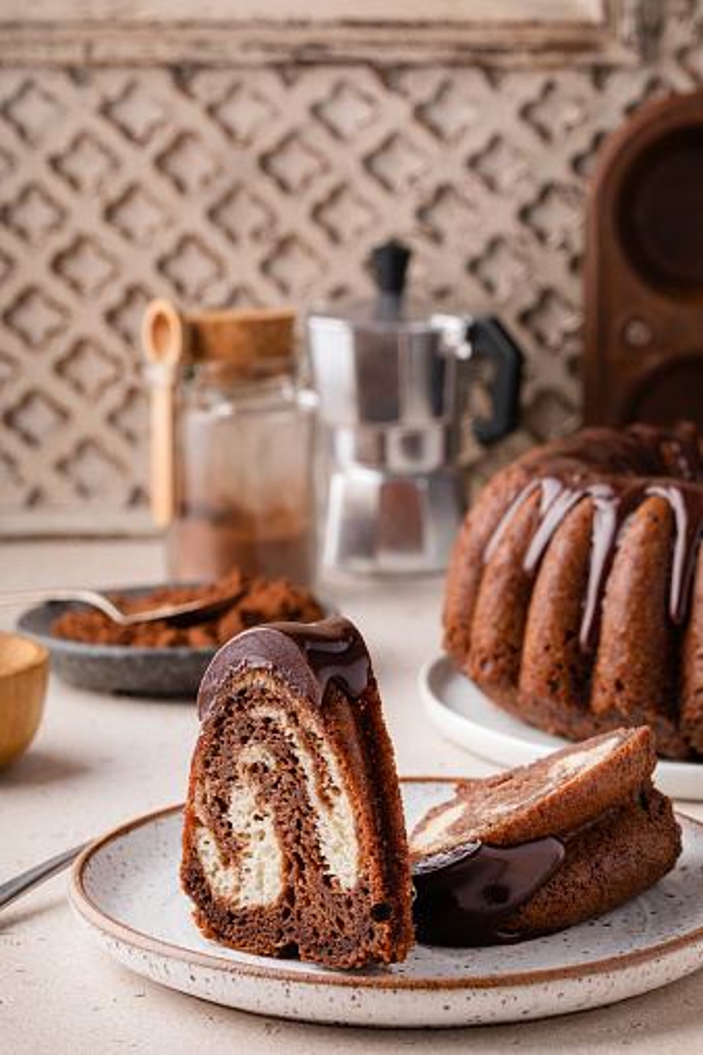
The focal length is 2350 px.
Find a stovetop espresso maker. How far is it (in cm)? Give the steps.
Pixel: (399, 421)
Edges: (386, 571), (407, 251)
Size in pixels = √((407 - 386)² + (571 - 251)²) = 321 px
Physical size ≈ 16.3 cm
Distance = focal length × physical size / size in pixels = 2350 × 16.3 / 321 = 119.3 cm
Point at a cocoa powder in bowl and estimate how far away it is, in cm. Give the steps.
Pixel: (198, 633)
Edges: (52, 633), (316, 600)
Size in pixels = √((316 - 52)² + (633 - 600)²) = 266 px
Physical size ≈ 11.2 cm
Distance = focal length × physical size / size in pixels = 2350 × 11.2 / 266 = 98.9 cm
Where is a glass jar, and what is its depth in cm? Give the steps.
Pixel: (243, 473)
Edges: (239, 365), (247, 571)
Size in pixels = √((247 - 239)² + (571 - 365)²) = 206 px
Physical size ≈ 9.9 cm
Distance = focal length × physical size / size in pixels = 2350 × 9.9 / 206 = 112.9 cm
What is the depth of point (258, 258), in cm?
131.1
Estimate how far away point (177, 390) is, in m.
1.127
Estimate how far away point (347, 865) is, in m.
0.704
